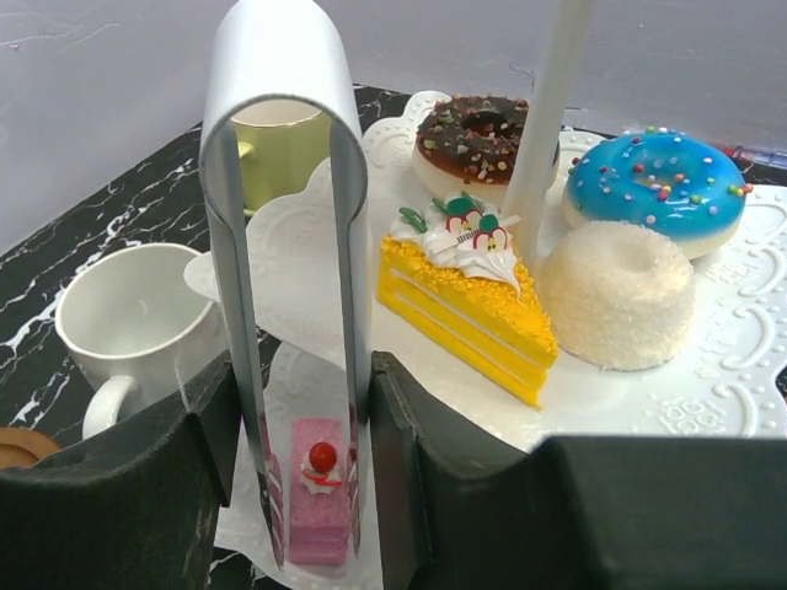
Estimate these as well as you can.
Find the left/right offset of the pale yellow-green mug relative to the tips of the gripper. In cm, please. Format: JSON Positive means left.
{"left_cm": 2.5}
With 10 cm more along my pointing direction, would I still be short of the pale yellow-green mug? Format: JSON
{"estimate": true}
